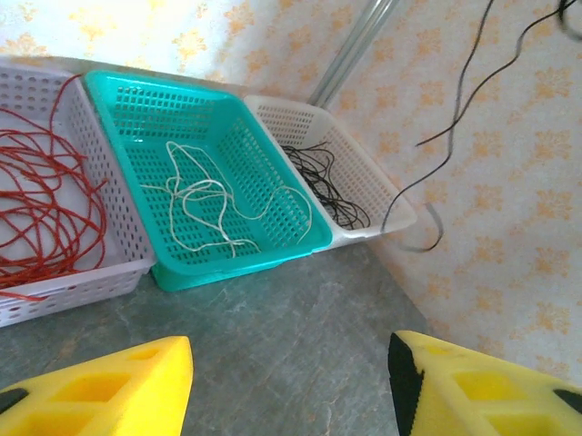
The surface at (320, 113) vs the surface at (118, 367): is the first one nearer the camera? no
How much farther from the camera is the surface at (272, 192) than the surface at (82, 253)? about 0.178 meters
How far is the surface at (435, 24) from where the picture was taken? about 0.654 meters
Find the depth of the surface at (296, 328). about 0.512 meters
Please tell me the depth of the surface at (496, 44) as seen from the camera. about 0.591 meters
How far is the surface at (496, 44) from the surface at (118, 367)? about 0.722 meters
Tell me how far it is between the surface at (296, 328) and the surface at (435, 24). about 0.596 meters
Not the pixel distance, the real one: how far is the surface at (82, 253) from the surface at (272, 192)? about 0.289 meters
